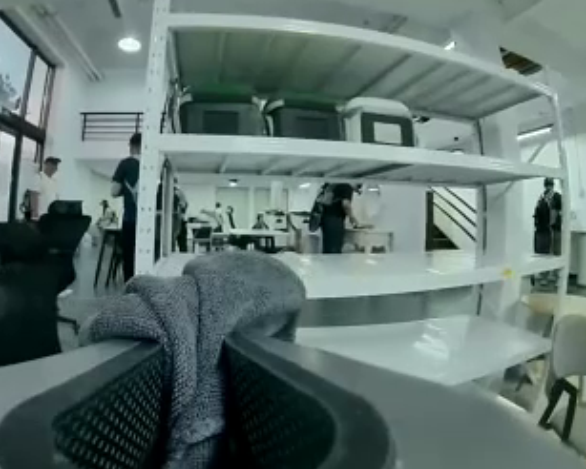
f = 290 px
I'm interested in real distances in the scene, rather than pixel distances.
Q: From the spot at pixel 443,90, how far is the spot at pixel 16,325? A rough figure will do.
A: about 2.3 meters
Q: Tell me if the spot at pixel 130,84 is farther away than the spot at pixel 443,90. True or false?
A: true
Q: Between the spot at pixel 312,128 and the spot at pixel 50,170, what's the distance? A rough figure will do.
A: about 3.7 meters
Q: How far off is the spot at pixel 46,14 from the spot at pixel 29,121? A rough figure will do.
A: about 2.2 meters
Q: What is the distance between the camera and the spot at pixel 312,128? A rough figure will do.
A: about 1.0 meters
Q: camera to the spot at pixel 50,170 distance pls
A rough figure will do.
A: about 2.8 meters
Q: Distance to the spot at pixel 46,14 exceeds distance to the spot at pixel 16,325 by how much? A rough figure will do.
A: about 2.1 meters
